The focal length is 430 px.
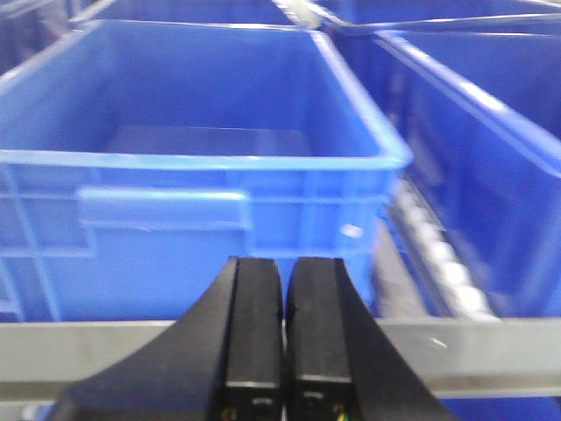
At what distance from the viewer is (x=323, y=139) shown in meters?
0.546

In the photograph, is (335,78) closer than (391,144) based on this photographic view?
No

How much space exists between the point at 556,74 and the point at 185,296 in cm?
71.4

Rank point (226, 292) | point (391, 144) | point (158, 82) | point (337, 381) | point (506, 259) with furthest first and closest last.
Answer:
point (158, 82)
point (506, 259)
point (391, 144)
point (226, 292)
point (337, 381)

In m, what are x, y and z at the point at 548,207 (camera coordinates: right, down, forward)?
(0.208, 0.012, 0.326)

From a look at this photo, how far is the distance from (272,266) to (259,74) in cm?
58.4

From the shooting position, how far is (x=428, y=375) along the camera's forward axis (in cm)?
39.7

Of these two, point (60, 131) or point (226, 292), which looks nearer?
point (226, 292)

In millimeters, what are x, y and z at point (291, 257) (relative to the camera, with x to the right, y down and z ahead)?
(16, 51, 335)

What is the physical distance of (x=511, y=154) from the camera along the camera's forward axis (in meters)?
0.362

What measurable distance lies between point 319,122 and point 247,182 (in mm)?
297

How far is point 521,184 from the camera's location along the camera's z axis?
13.83 inches

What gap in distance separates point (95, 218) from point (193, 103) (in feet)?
1.380

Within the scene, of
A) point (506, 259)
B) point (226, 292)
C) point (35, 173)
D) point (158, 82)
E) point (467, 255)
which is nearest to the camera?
point (226, 292)

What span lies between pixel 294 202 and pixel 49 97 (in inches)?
11.67

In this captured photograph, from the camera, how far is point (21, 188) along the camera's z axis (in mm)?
290

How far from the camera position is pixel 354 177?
11.93 inches

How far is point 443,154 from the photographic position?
498mm

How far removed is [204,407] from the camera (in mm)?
63

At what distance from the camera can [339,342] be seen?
8.6 cm

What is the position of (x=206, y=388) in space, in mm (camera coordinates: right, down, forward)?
(-10, 30, 67)

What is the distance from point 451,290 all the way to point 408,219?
0.109 m

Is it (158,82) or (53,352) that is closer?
(53,352)
